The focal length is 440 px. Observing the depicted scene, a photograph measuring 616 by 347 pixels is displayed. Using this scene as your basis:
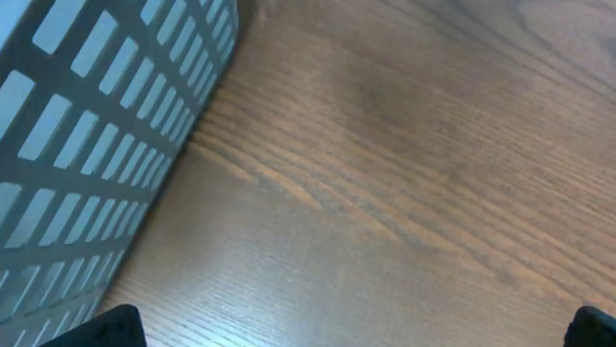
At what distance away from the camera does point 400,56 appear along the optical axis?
0.40 metres

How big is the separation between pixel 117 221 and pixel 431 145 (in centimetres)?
25.5

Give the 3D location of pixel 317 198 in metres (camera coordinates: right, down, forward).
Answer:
(0.009, 0.022, 0.381)

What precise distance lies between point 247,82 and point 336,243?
163 mm

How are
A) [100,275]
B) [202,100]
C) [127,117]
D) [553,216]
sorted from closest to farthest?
[127,117] < [100,275] < [202,100] < [553,216]

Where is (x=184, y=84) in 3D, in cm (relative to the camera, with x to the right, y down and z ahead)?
(-7.8, -5.7, 29.1)

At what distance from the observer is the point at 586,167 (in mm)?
377

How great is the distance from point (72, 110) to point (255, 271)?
22.2 centimetres

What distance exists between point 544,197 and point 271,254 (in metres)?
0.25

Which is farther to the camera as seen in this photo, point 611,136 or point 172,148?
point 611,136

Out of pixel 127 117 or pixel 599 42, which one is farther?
pixel 599 42

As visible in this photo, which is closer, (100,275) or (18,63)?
(18,63)

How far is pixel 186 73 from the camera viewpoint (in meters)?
0.28

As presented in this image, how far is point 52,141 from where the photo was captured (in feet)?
0.59

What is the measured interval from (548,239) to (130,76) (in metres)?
0.35

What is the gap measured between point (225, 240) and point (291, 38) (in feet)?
0.62

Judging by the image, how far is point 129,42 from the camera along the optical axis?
0.20 meters

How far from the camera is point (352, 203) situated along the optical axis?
0.38 m

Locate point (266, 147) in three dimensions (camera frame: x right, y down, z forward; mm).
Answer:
(-36, -23, 390)

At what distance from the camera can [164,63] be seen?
245 millimetres

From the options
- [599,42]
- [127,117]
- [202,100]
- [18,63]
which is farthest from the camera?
[599,42]

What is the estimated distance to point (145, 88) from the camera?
9.36 inches

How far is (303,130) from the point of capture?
392mm
